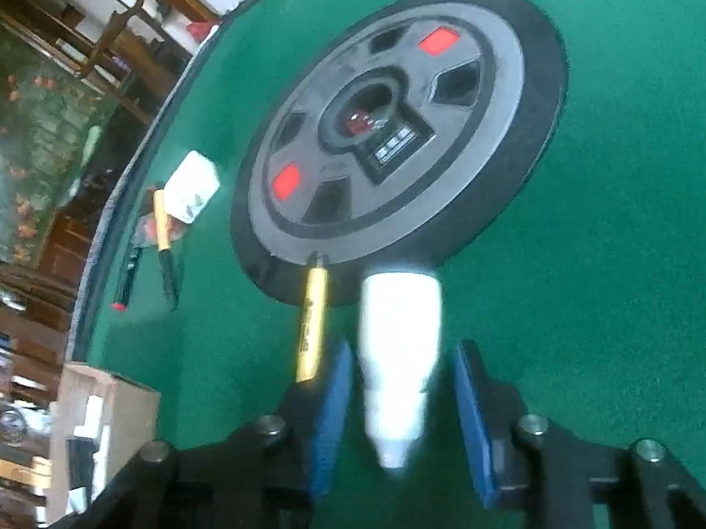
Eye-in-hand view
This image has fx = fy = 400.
Question: What width must the gripper clear to close on the bottle, in centimeters?
Answer: 2.2 centimeters.

